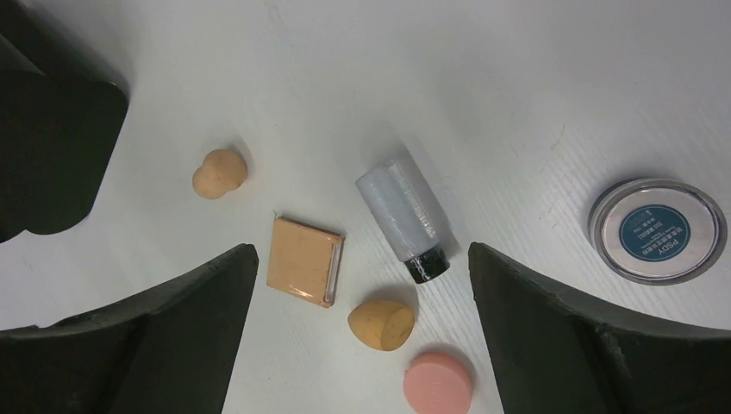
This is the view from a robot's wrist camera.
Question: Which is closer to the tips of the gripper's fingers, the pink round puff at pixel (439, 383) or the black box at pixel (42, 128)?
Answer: The pink round puff.

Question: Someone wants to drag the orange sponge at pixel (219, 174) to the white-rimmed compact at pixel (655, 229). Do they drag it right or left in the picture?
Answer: Right.

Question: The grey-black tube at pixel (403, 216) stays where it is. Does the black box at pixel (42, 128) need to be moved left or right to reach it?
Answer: Right.

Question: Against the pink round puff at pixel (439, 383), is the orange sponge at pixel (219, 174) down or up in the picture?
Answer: Up.

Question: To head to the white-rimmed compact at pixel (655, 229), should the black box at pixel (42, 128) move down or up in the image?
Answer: Down.

